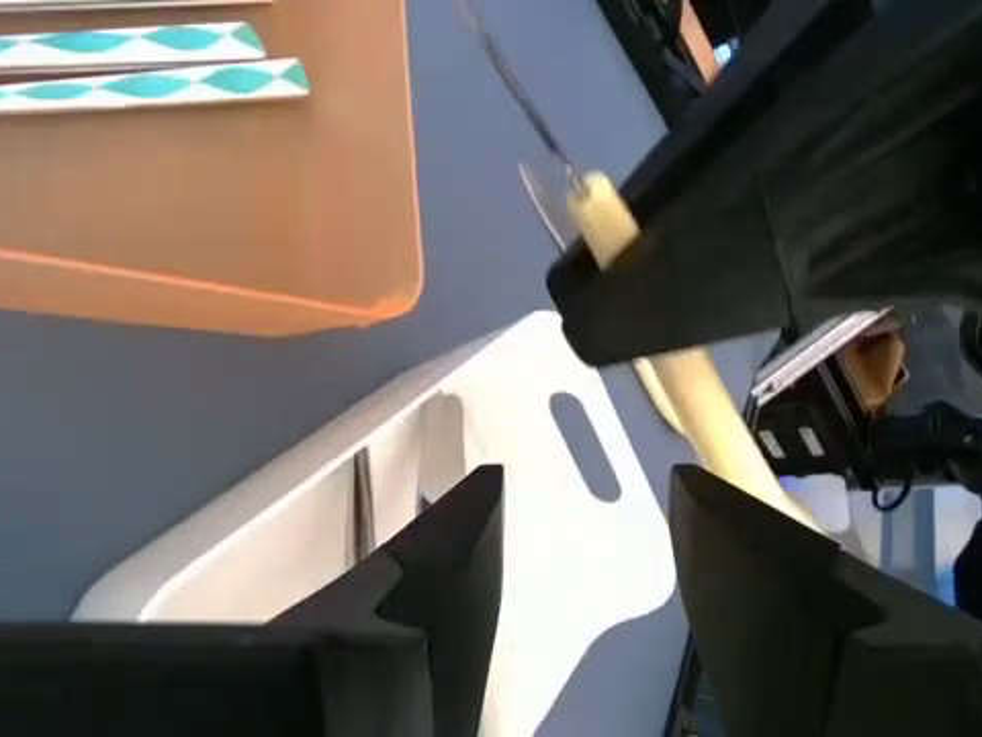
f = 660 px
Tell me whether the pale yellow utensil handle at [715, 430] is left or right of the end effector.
right
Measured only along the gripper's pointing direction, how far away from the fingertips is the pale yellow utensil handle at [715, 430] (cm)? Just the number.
2.4
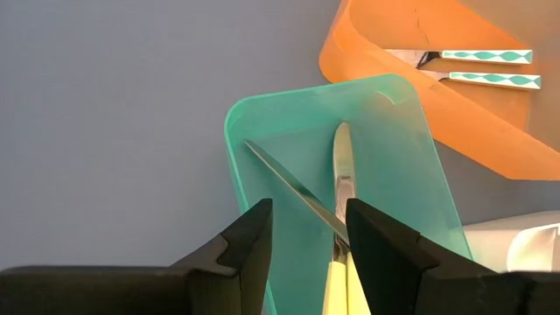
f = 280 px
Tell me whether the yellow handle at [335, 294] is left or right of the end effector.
right
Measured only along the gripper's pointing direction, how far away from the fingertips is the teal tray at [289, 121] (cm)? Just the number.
10.4
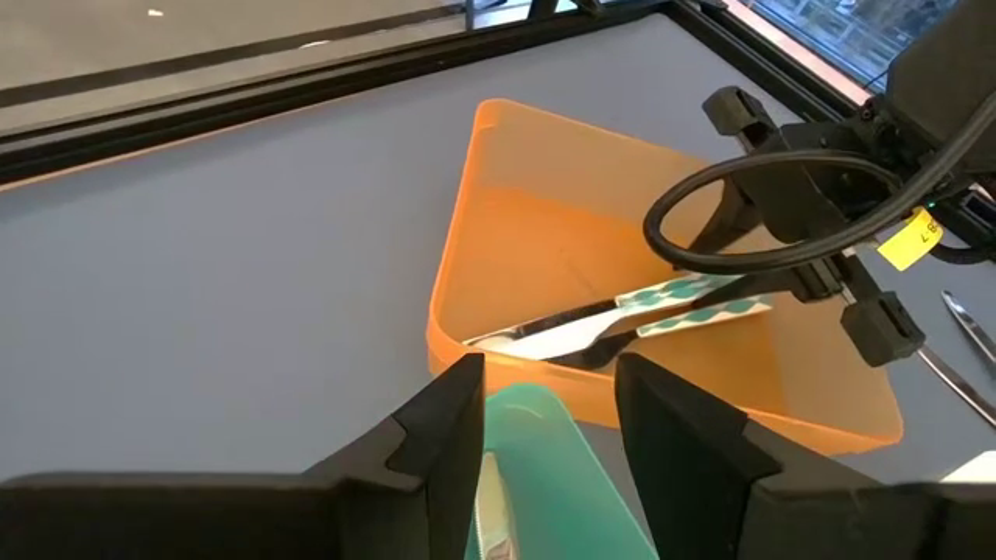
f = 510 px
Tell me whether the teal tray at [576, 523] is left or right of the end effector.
right
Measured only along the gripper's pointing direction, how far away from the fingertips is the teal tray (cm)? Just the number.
7.7
